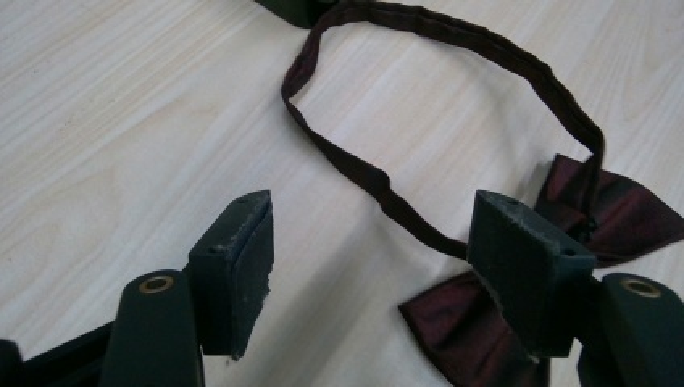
| the strap located at (x=450, y=121) depth (from camera) | 7 in |
| camera depth of point (x=420, y=84) | 7 in |
| the bow located at (x=613, y=213) / the strap located at (x=450, y=121) distance | 3 in |
| Euclidean point (x=89, y=279)–point (x=62, y=178) | 2 in |
| point (x=62, y=178) z distance from camera | 6 in |
| the bow located at (x=613, y=213) depth value | 6 in |
| point (x=634, y=253) distance from lens | 6 in |
